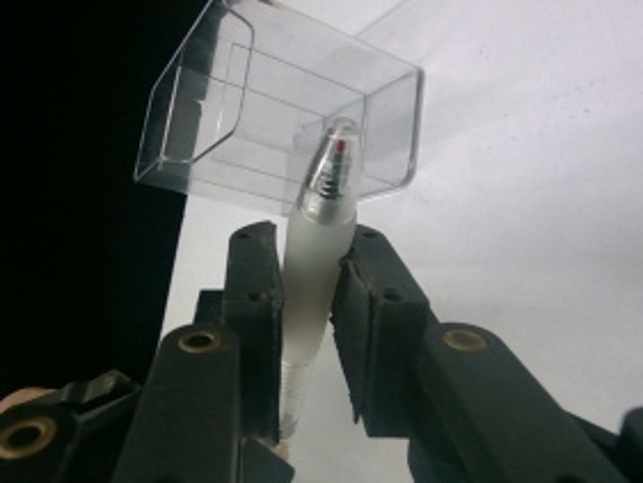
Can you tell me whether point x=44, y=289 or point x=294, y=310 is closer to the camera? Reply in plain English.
Should be point x=294, y=310.
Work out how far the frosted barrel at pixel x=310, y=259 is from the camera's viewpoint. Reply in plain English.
Depth: 0.09m.
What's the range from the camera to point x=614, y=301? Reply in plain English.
Estimated at 0.14m.
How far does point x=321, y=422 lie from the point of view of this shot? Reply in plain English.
The camera is 0.25m from point x=321, y=422.
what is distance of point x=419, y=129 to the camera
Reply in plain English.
Depth: 0.23m.
